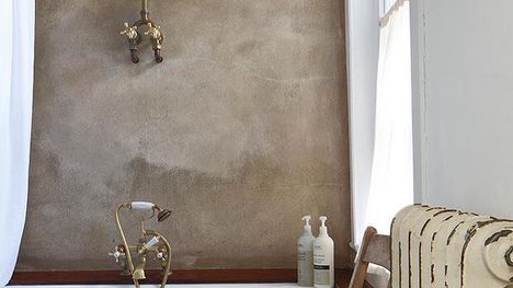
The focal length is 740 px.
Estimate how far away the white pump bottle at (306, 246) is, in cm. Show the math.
Opposite edges: (306, 214), (304, 286)
Real size ≈ 31.6 cm
Size in pixels = √((306 − 304)² + (286 − 214)²) = 72 px
Distance = focal length × real size ÷ size in pixels = 740 × 31.6 ÷ 72 = 324.8 cm
